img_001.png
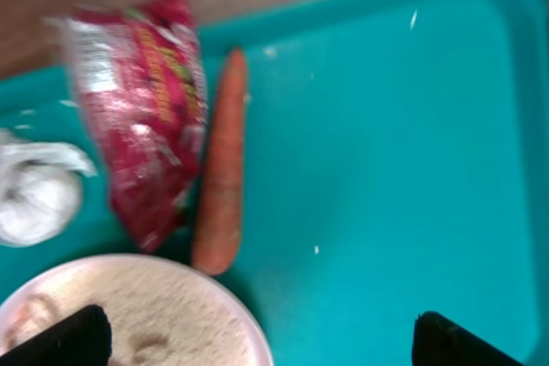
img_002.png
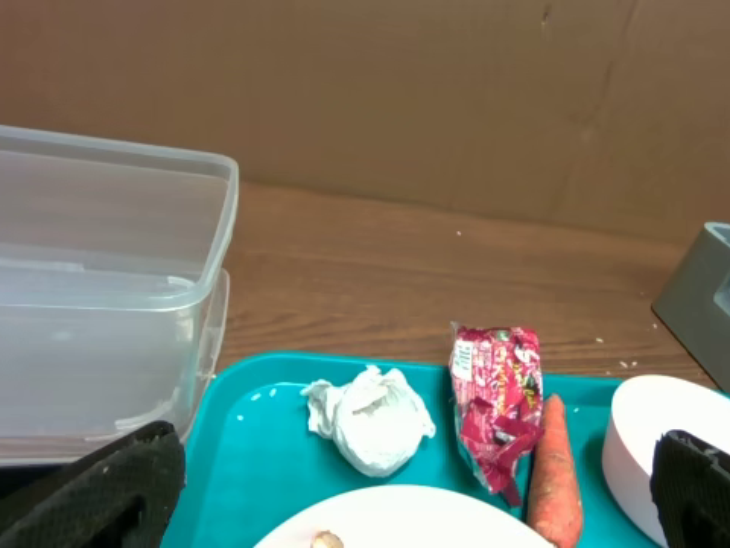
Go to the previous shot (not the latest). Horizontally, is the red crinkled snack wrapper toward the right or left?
left
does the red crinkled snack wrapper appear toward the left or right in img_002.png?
right
